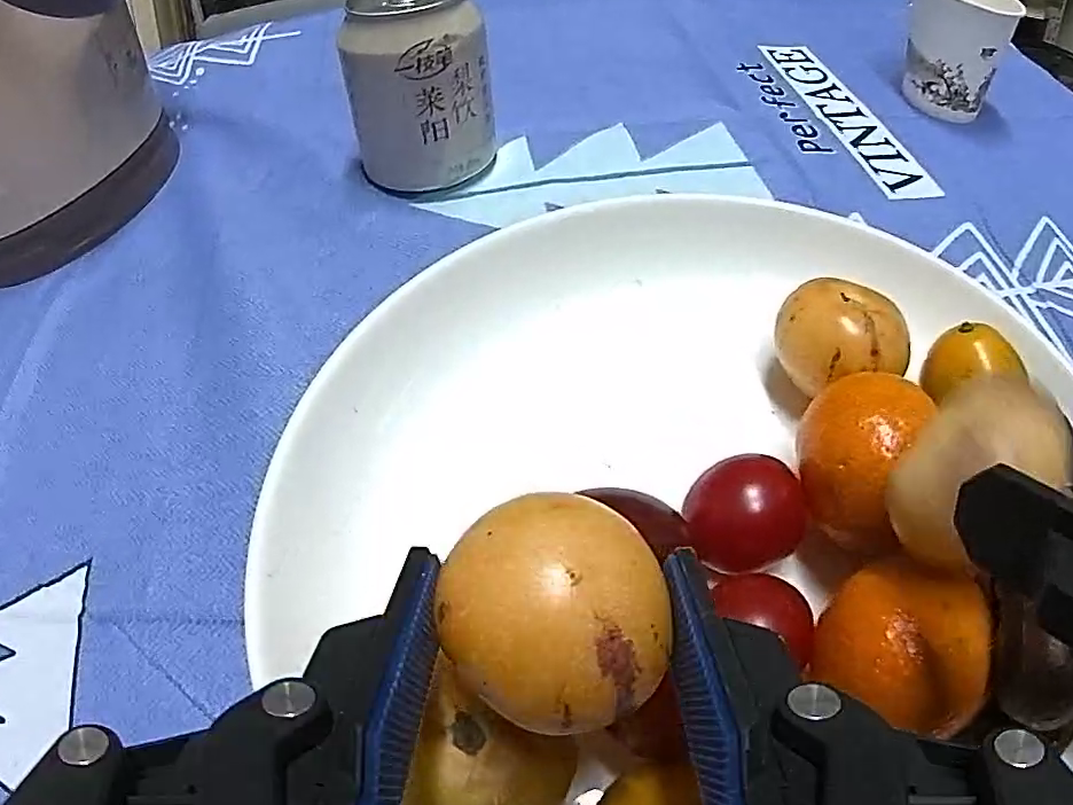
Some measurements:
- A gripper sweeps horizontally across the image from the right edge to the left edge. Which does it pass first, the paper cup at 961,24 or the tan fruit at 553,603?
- the paper cup
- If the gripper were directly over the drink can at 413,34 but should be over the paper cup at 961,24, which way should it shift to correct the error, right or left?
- right
